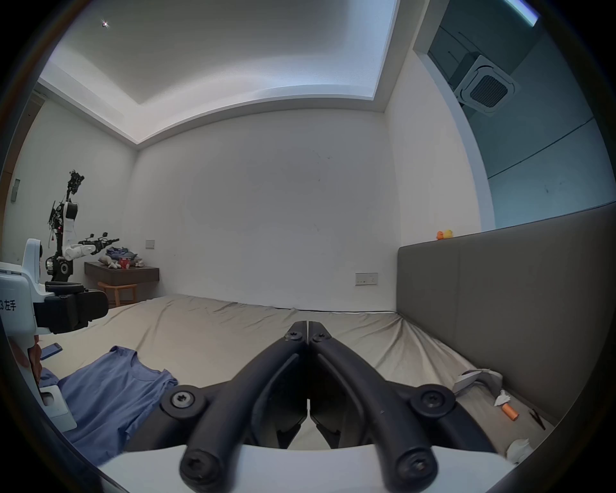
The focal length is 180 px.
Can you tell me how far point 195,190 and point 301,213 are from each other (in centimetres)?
108.1

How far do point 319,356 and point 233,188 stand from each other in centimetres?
163.4

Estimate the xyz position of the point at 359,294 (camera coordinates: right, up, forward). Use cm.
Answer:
(39.4, -36.4, 133.1)

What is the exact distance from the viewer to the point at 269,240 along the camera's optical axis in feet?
4.619

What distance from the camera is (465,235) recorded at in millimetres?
570

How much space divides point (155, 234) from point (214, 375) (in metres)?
1.785

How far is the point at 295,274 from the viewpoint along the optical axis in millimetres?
1377

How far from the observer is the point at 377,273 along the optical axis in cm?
133.1

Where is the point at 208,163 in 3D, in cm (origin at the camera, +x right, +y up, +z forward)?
(-97.9, 81.9, 150.0)

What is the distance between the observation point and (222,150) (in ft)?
4.916

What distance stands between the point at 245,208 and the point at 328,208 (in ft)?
2.243

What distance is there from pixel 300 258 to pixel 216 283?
768mm

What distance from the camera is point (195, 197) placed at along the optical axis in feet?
4.874

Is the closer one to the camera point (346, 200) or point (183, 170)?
point (346, 200)

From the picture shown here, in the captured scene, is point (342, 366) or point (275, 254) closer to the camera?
point (342, 366)

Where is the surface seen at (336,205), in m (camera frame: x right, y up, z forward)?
(0.221, 0.319, 1.389)

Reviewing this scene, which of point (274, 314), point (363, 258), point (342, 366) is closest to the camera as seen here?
point (342, 366)

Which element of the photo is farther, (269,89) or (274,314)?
(269,89)

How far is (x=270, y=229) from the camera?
4.636 ft

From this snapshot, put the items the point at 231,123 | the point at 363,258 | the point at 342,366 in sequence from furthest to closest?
the point at 231,123, the point at 363,258, the point at 342,366

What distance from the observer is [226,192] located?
1.463 meters

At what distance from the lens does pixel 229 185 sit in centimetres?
146.5

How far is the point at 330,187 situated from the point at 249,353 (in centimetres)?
125.8
